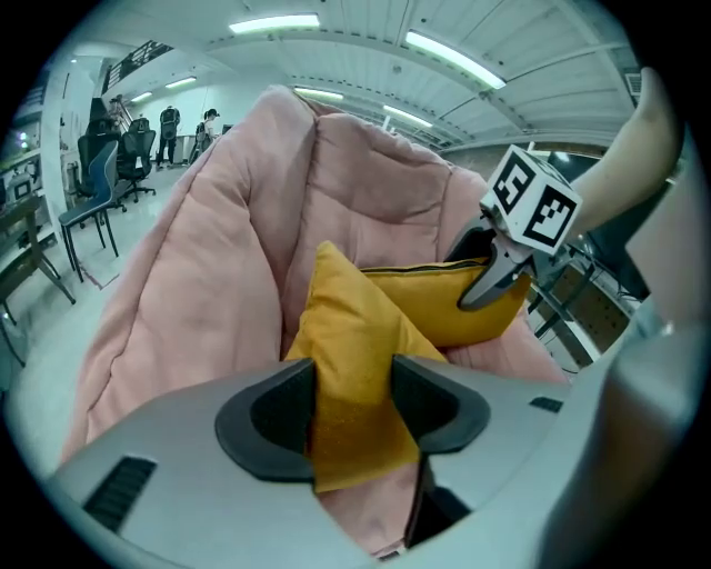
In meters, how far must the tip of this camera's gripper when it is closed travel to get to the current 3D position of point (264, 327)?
0.120

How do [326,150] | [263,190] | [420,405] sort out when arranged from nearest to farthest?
[420,405]
[263,190]
[326,150]

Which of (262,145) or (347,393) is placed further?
(262,145)

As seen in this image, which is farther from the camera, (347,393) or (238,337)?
(238,337)

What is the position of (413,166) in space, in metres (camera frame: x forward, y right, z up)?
(0.328, 0.138, 0.259)

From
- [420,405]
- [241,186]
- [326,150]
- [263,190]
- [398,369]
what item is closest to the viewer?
[420,405]

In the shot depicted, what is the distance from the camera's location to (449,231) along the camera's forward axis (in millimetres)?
383

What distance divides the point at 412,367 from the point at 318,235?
28.2 cm

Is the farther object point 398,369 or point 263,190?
point 263,190

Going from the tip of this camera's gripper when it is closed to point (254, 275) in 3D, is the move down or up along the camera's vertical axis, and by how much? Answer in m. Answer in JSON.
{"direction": "up", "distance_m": 0.058}

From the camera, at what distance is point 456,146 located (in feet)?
11.579

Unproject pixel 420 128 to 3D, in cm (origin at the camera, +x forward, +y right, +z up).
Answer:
(342.3, 181.4, 407.7)

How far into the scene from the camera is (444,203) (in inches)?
15.41

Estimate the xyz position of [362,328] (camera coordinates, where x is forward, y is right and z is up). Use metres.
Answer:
(0.103, 0.006, -0.032)

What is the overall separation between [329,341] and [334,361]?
0.044 feet

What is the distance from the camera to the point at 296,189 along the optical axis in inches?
10.30

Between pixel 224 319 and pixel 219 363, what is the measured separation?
0.125 ft

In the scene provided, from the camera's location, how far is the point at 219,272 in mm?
133

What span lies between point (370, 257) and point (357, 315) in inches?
10.42

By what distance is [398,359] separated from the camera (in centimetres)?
10.1

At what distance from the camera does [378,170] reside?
1.027 ft

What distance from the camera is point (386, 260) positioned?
1.206ft

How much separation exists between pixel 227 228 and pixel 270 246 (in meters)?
0.083

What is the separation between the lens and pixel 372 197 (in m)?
0.333

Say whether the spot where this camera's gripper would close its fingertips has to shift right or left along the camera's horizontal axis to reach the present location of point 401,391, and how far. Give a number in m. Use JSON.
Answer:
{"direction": "right", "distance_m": 0.024}

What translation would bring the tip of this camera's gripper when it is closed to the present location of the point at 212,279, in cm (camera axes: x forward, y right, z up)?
(1.5, -13.5, 5.3)
